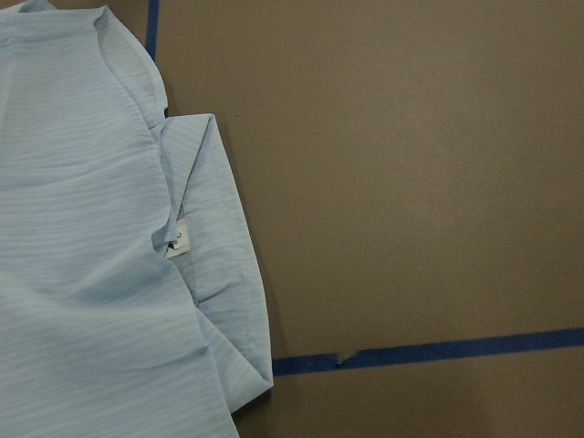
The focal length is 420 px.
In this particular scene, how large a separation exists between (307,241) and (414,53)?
0.172 m

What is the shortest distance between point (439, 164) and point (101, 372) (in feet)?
0.844

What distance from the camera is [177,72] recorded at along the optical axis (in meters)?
0.352

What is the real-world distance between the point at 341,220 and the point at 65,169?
0.219m

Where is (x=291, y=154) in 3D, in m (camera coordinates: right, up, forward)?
(-0.001, 0.046, 0.308)

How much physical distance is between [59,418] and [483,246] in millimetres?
280

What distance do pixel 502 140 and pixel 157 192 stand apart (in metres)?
0.246

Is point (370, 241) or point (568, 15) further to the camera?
point (568, 15)

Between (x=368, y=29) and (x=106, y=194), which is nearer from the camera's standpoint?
(x=106, y=194)

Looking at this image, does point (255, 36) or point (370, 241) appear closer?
point (370, 241)

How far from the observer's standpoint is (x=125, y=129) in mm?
334

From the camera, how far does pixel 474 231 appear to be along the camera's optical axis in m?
0.268

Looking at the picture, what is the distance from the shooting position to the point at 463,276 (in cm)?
25.9

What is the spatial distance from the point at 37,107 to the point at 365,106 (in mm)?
275

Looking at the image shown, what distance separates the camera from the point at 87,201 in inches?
12.36

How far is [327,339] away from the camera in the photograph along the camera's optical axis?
25.5 cm

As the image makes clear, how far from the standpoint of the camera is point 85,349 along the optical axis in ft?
0.882

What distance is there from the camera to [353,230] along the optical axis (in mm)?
279

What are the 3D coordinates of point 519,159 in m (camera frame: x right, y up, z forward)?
(0.152, 0.039, 0.283)

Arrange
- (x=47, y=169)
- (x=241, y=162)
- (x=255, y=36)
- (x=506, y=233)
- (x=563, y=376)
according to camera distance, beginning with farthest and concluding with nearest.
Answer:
(x=255, y=36) > (x=47, y=169) > (x=241, y=162) > (x=506, y=233) > (x=563, y=376)

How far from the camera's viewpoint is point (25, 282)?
11.53 inches

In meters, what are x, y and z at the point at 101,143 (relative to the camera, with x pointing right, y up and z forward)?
(-0.151, 0.059, 0.334)

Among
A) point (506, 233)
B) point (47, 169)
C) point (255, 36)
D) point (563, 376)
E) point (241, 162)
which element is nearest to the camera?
point (563, 376)
